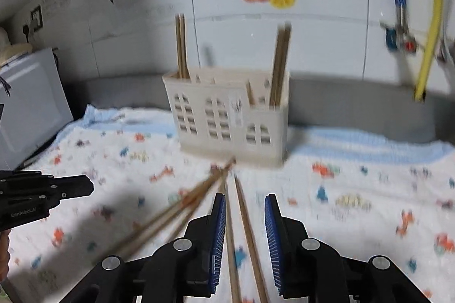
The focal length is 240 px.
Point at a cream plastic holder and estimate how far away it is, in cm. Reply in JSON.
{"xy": [225, 117], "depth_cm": 34.5}
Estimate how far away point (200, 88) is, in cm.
32.8
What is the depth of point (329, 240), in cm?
25.4
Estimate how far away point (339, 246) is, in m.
0.245
